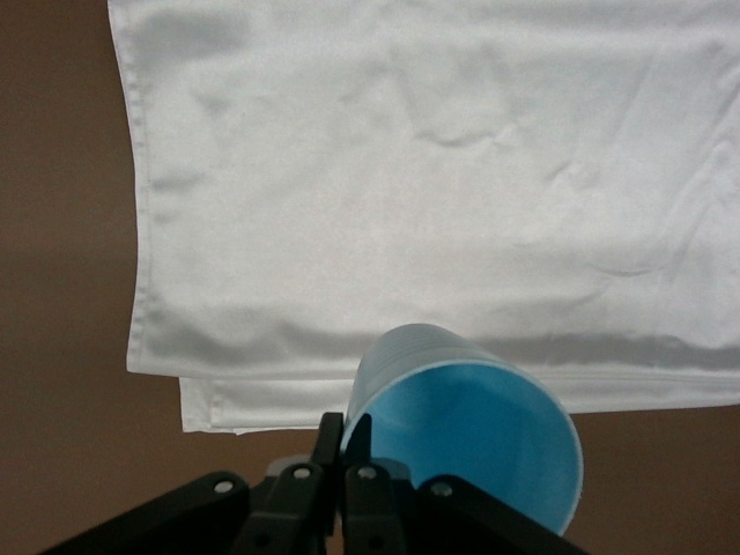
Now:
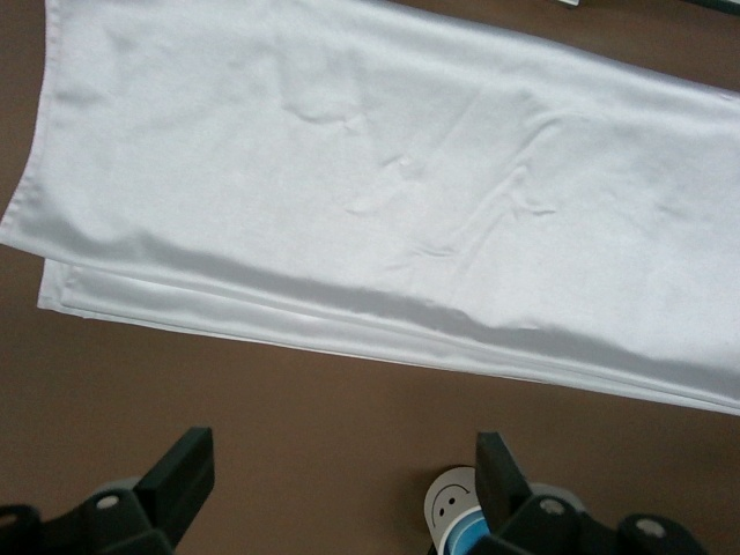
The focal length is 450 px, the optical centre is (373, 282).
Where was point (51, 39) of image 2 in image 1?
[134, 122]
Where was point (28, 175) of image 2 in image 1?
[141, 285]
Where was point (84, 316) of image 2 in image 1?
[238, 431]
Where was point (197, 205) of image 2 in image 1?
[337, 277]
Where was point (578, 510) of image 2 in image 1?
on the gripper
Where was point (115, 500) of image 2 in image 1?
on the gripper
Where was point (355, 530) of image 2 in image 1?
out of view
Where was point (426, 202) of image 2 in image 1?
[608, 214]
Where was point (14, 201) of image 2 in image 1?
[135, 320]
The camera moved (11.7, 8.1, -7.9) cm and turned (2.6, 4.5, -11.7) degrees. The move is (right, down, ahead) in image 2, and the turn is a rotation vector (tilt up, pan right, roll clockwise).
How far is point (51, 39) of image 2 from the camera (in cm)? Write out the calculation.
Match in image 1: (134, 122)
Lens distortion: small
Without the rotation = (134, 122) rotated by (-2.6, -4.5, 11.7) degrees = (129, 89)
Disparity in x = 129 − 51 = 78 px
Pixels from centre = 129 − 373 = -244 px
Depth = (focal length × move right − pixels from centre × move ahead) ÷ disparity = (450 × 11.7 − (-244) × (-7.9)) ÷ 78 = (5265 − 1927.6) ÷ 78 = 3337.4 ÷ 78 = 42.8 cm
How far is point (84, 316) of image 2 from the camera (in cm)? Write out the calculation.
Match in image 1: (238, 431)
Lens distortion: small
Without the rotation = (238, 431) rotated by (-2.6, -4.5, 11.7) degrees = (165, 423)
Disparity in y = 423 − 316 = 107 px
Pixels from centre = 423 − 282 = 141 px
Depth = (focal length × move down − pixels from centre × move ahead) ÷ disparity = (450 × 8.1 − 141 × (-7.9)) ÷ 107 = (3645 − (-1113.9)) ÷ 107 = 4758.9 ÷ 107 = 44.5 cm
